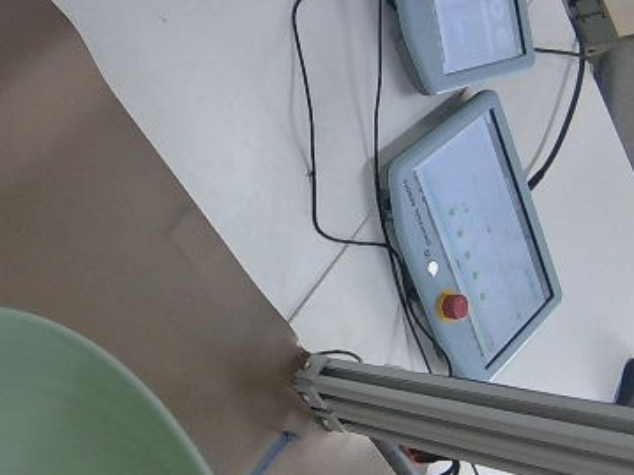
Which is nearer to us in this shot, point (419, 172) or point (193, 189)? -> point (193, 189)
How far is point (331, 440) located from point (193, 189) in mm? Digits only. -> 254
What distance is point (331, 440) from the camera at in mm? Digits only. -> 707
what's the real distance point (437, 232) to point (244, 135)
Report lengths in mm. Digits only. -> 269
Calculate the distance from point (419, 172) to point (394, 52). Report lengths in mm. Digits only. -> 136
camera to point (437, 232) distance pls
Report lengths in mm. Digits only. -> 935
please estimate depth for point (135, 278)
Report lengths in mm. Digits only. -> 572
